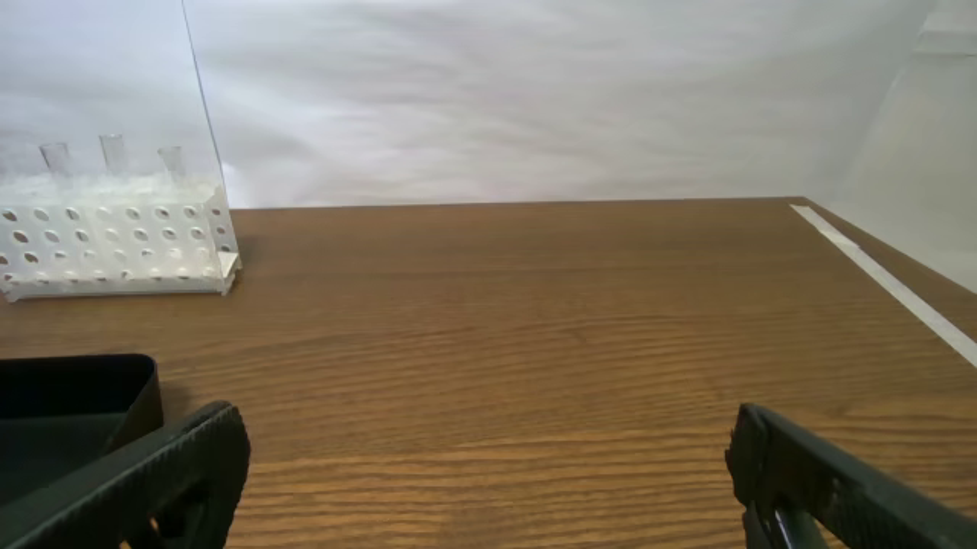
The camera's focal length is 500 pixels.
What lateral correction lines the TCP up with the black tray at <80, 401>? left by 26.7 centimeters
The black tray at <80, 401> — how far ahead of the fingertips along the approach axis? 13.2 centimeters
